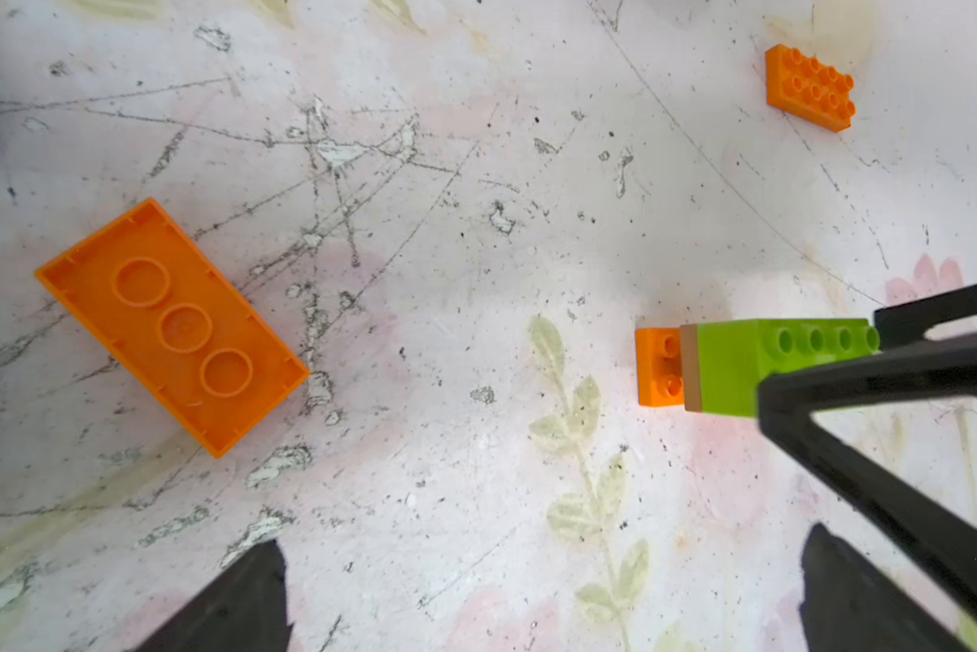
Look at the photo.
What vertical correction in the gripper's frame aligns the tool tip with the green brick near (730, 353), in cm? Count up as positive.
-2.6
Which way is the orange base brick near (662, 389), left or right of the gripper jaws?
right
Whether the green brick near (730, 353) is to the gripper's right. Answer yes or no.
Yes
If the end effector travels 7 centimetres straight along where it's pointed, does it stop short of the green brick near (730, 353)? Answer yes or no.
Yes
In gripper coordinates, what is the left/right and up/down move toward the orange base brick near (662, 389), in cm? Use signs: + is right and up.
4.8, -5.7
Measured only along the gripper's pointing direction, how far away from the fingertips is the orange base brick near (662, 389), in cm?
11.8
